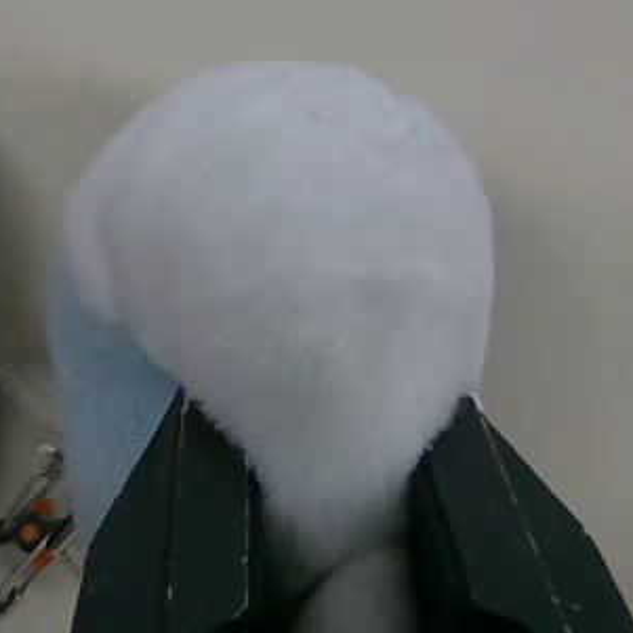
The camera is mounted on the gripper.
Query: A helper must lay a rope straight from the camera to one object. Which requires the shortest rope, the fluffy white pompom @ (289, 299) or the small metal clasp @ (9, 554)?
Options: the small metal clasp | the fluffy white pompom
Result: the fluffy white pompom
Query: From the camera's viewpoint, should the small metal clasp @ (9, 554) be moved left or right to close the sideways gap to the fluffy white pompom @ (289, 299)?
Options: right | left
Result: right
Query: From the camera's view, to catch the fluffy white pompom @ (289, 299) before it topples sideways into the small metal clasp @ (9, 554), put the support on its left or right side?
Options: left | right
Result: left
Query: Using the usual image convention with the origin at the top-left corner, which has a smaller row index: the small metal clasp @ (9, 554) or the fluffy white pompom @ (289, 299)?
Options: the fluffy white pompom | the small metal clasp
Result: the fluffy white pompom
